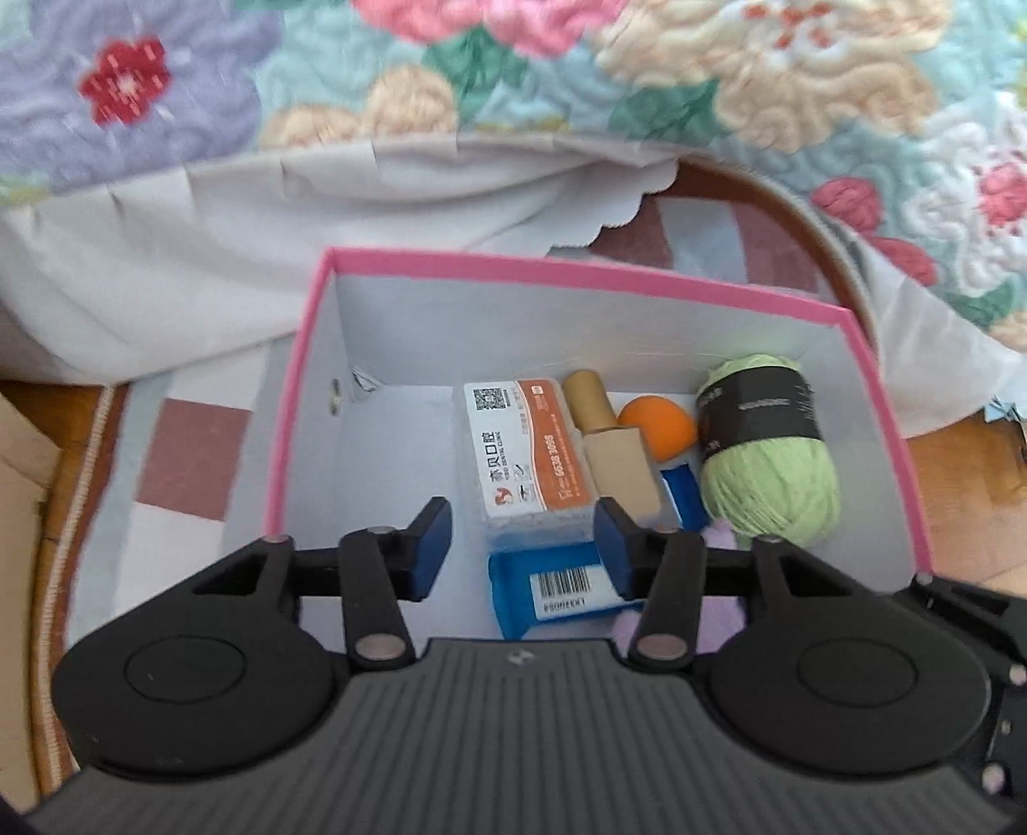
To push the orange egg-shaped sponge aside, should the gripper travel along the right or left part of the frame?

right

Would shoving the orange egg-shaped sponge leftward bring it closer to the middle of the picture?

yes

